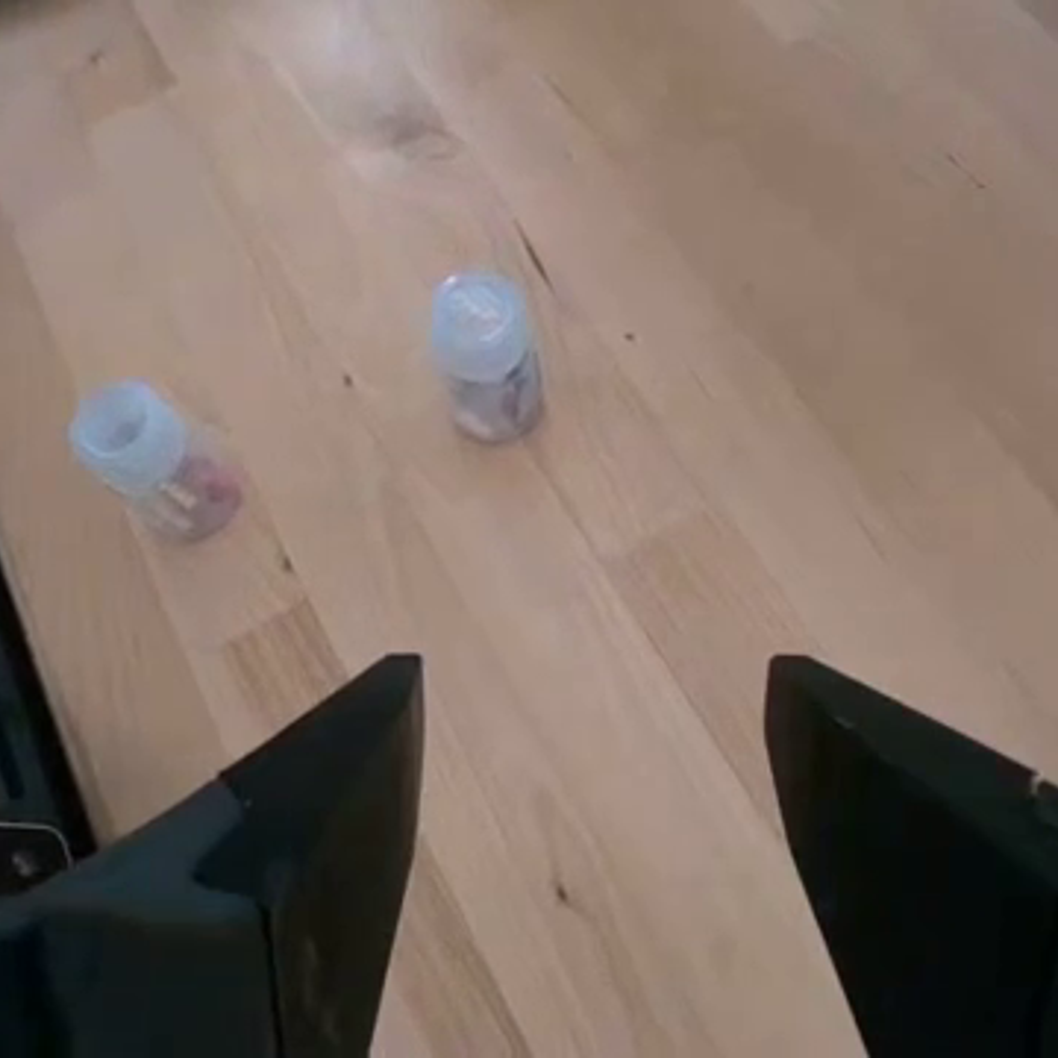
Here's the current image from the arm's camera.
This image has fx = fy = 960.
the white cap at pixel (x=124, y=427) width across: 4cm
